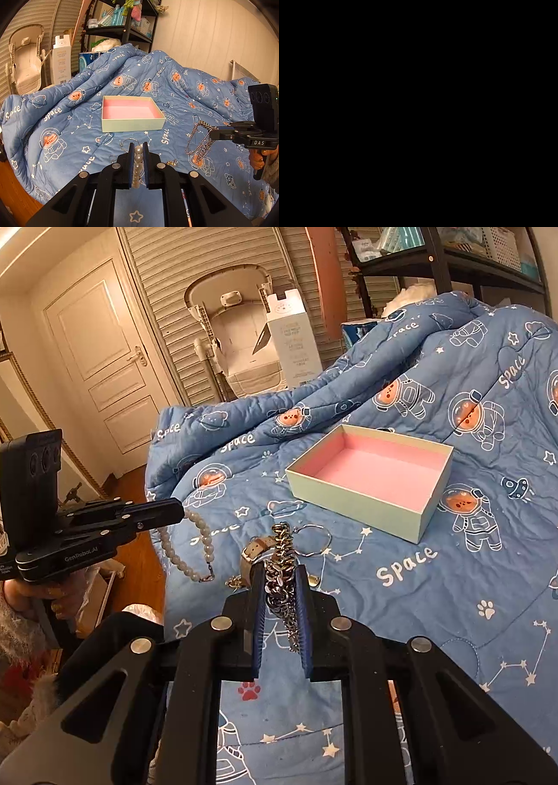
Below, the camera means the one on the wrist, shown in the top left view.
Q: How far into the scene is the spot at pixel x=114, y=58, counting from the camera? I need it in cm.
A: The spot at pixel x=114, y=58 sits about 46.9 centimetres away.
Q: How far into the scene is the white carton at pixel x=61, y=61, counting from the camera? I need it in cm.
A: The white carton at pixel x=61, y=61 sits about 41.3 centimetres away.
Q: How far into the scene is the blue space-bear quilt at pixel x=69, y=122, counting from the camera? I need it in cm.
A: The blue space-bear quilt at pixel x=69, y=122 sits about 29.0 centimetres away.
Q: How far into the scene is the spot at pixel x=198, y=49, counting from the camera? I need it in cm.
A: The spot at pixel x=198, y=49 sits about 103.0 centimetres away.
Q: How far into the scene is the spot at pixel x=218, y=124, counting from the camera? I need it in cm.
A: The spot at pixel x=218, y=124 sits about 44.1 centimetres away.
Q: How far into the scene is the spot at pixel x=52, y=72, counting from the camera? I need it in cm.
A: The spot at pixel x=52, y=72 sits about 42.1 centimetres away.
